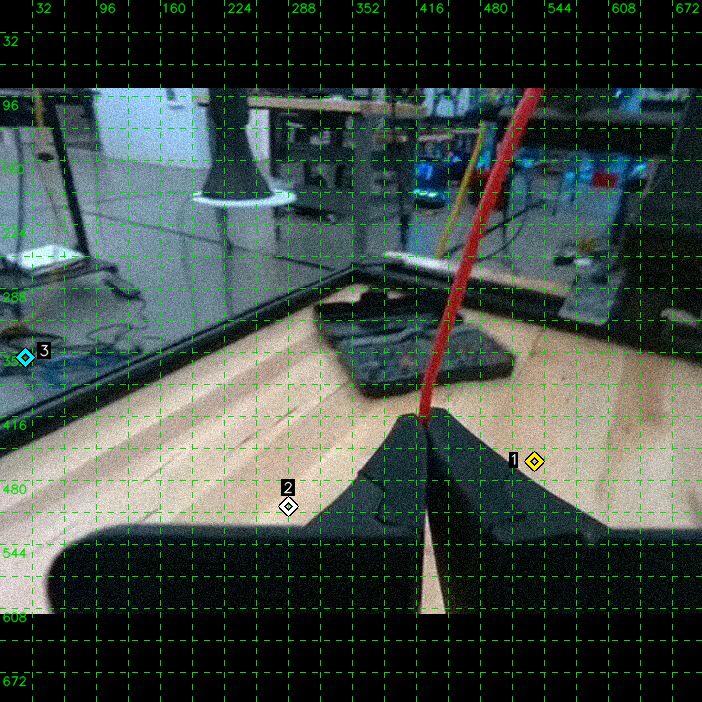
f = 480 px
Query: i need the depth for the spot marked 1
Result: About 34.1 cm
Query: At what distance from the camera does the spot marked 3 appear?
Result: About 197.5 cm
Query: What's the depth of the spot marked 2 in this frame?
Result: About 29.9 cm
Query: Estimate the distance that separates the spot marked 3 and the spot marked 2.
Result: About 210.7 cm
